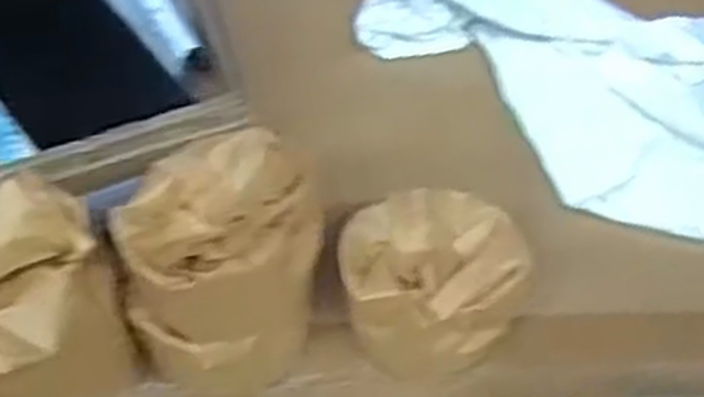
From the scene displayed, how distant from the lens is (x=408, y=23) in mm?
615

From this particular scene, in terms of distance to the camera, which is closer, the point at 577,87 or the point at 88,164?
the point at 88,164

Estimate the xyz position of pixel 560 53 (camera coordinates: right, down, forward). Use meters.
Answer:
(0.120, -0.083, 0.613)

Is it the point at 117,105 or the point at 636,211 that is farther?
the point at 117,105

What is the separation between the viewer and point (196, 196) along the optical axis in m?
0.462

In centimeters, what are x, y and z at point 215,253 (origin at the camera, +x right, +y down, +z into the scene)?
(-5.4, 2.2, 43.5)

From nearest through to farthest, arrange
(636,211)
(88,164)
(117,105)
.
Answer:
(88,164) < (636,211) < (117,105)

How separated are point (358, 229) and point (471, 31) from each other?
17.6cm

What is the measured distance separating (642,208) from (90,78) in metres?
0.477

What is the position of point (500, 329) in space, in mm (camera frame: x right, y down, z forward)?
(70, 62, 509)

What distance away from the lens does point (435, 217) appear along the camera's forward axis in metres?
0.514

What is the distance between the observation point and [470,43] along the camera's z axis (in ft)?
2.043

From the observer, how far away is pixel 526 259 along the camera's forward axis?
1.609ft

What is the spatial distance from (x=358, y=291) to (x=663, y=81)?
23.4 cm

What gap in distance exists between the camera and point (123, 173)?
490mm

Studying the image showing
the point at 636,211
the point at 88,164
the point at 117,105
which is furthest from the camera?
the point at 117,105

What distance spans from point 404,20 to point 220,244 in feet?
0.755

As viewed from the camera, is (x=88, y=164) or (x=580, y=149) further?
(x=580, y=149)

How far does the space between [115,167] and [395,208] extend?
130 mm

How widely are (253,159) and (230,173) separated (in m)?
0.011

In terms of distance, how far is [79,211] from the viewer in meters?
0.438

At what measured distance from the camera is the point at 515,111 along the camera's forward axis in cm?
60.0

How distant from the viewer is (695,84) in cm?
60.5
